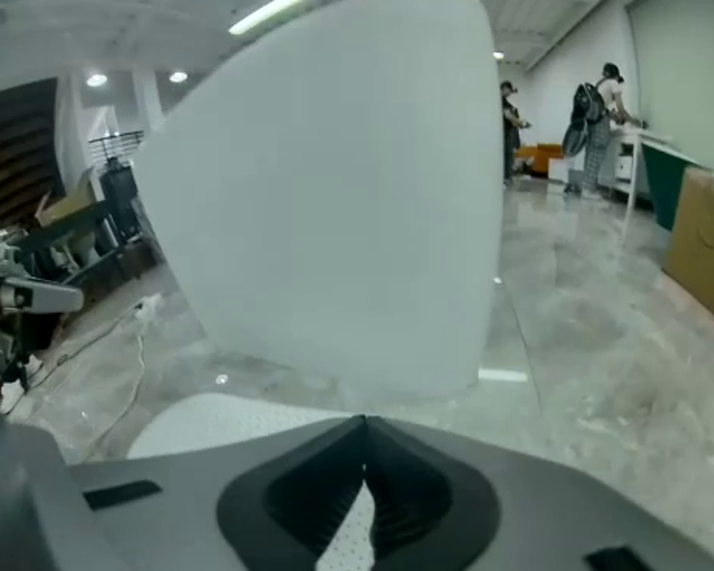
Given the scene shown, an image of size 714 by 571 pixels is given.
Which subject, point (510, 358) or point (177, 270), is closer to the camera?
point (510, 358)

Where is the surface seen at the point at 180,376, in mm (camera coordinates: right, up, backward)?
(-533, -264, -580)

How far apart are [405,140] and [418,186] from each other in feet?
0.17

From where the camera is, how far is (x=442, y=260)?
0.27 m

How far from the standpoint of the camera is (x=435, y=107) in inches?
7.66

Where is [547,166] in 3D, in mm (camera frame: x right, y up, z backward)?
(3582, 2359, -3415)

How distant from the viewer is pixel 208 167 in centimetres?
33.0

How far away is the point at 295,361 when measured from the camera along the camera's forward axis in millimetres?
520

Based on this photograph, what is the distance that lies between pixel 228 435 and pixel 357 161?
1.724 feet

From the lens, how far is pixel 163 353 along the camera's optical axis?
70.0cm

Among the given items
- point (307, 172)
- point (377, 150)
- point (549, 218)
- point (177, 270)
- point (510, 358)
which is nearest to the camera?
point (377, 150)

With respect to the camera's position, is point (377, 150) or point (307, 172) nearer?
point (377, 150)

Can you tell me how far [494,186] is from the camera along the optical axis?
9.18 inches

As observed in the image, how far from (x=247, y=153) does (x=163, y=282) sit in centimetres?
184.9

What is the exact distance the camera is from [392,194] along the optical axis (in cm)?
25.6

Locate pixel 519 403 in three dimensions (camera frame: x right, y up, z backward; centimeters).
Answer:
(30.1, -21.7, -34.4)

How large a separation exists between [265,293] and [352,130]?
31.8cm

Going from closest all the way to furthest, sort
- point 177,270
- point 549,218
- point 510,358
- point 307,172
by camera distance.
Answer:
1. point 307,172
2. point 510,358
3. point 177,270
4. point 549,218

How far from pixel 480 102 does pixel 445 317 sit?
263 millimetres

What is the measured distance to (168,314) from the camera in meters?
0.99

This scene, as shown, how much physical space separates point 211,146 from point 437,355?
1.600 ft

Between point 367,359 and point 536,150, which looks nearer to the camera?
point 367,359

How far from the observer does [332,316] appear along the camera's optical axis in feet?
1.29
